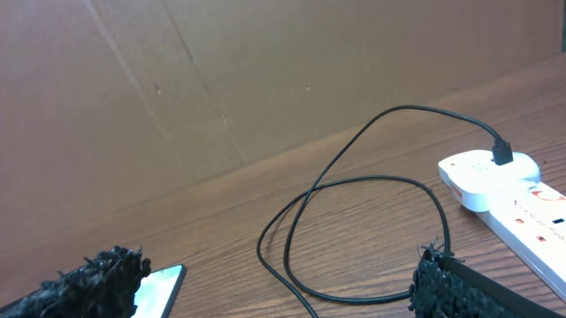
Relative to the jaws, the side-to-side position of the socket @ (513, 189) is 212 millimetres to the right.
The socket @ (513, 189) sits 259 millimetres from the camera.
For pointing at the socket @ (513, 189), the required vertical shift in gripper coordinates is down.
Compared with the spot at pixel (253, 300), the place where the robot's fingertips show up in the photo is higher.
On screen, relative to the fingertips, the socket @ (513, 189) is higher.
